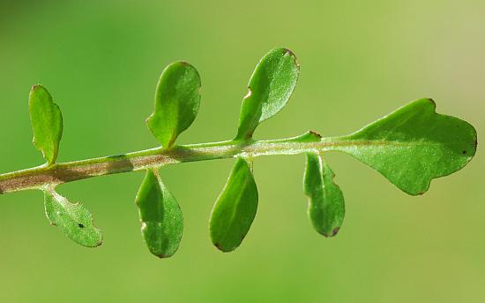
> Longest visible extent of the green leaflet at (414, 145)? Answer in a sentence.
The span of the green leaflet at (414, 145) along its longest direction is 0.012 meters.
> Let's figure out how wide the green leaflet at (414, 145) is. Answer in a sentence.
The span of the green leaflet at (414, 145) from edge to edge is 0.008 meters.
